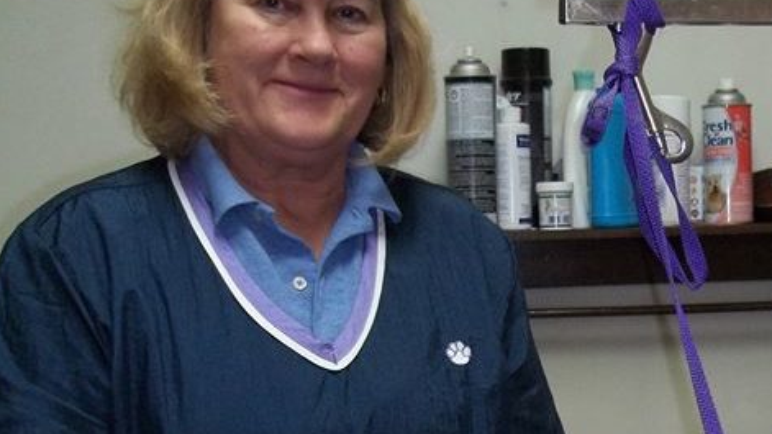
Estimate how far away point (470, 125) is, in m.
2.27
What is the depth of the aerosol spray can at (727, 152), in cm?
231.8
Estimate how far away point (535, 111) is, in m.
2.29
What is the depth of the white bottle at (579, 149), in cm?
230.3
